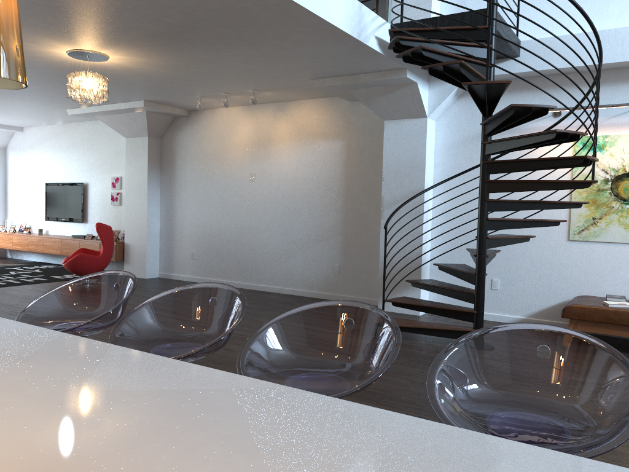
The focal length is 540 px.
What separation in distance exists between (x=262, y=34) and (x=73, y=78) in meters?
2.28

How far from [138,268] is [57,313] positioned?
25.1ft

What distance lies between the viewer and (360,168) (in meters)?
7.79

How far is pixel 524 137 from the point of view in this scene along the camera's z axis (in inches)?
190

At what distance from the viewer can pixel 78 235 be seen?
10885mm

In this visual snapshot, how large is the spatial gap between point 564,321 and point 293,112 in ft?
15.7

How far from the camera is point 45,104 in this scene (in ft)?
30.6

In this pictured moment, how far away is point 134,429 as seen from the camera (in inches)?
45.5

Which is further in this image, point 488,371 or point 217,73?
point 217,73

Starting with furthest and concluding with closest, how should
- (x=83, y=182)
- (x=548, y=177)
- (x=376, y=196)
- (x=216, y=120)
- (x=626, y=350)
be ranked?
1. (x=83, y=182)
2. (x=216, y=120)
3. (x=376, y=196)
4. (x=548, y=177)
5. (x=626, y=350)

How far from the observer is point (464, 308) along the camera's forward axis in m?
5.59

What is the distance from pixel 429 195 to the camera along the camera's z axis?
713 centimetres

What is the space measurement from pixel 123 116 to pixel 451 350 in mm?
9089

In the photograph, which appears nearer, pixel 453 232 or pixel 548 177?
pixel 548 177

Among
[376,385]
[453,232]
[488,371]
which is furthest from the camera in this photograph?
[453,232]

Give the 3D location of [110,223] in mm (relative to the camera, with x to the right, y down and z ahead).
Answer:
(-4023, -249, 10762)

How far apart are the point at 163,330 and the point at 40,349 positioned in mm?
551

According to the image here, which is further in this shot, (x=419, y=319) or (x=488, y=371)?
(x=419, y=319)

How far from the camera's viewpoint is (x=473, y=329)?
5441 mm

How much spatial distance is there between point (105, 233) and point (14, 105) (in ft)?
9.60

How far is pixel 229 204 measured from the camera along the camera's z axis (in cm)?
912

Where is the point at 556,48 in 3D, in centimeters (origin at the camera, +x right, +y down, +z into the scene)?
(271, -210, 611)

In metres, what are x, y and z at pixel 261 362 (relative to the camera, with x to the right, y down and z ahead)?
(-0.17, 0.42, 1.81)
